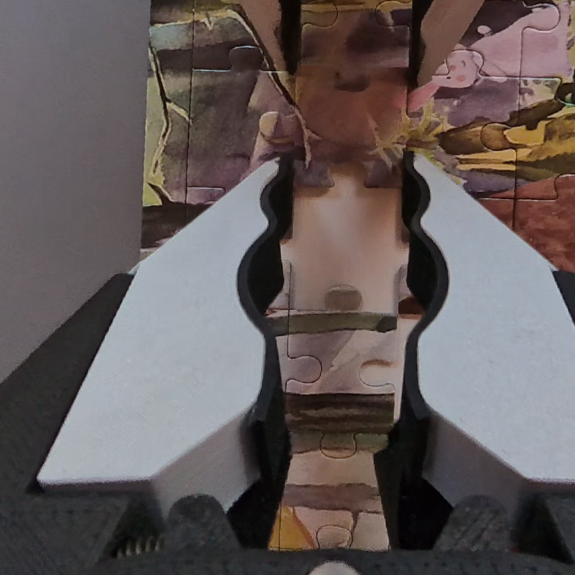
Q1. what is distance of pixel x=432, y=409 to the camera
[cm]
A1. Around 7.2 centimeters

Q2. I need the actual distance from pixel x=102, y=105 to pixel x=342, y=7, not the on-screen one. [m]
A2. Around 0.075 meters

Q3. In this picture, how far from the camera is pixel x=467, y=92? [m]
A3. Around 0.144 meters

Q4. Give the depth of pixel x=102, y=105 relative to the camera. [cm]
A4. Around 16.3 centimeters

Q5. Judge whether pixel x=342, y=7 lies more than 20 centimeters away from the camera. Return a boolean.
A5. False

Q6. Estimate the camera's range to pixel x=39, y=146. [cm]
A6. Around 16.8 centimeters

